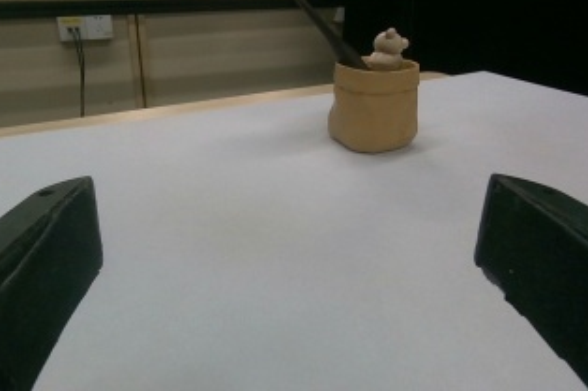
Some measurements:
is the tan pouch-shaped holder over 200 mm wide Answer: no
